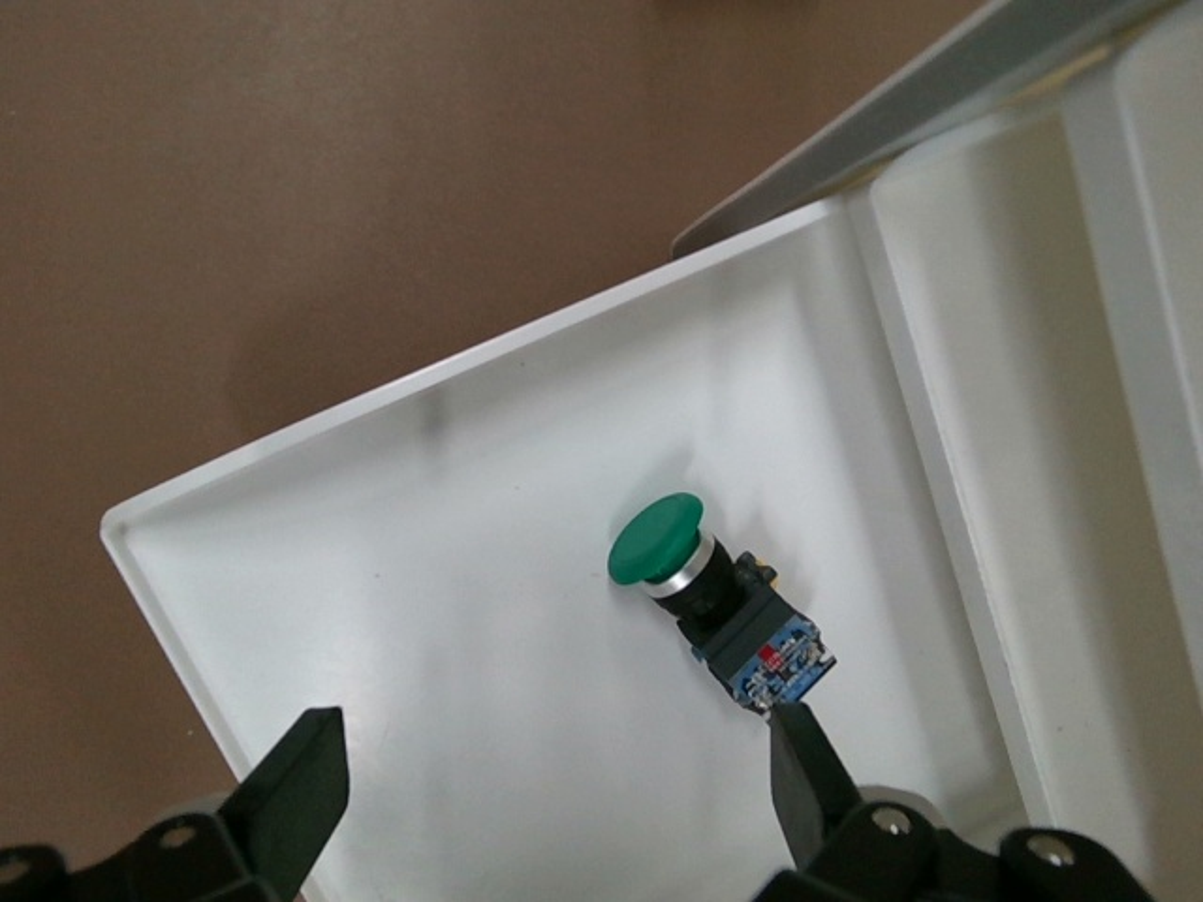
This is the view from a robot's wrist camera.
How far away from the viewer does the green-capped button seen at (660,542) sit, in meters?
0.229 meters

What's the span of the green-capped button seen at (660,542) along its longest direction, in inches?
1.5 inches

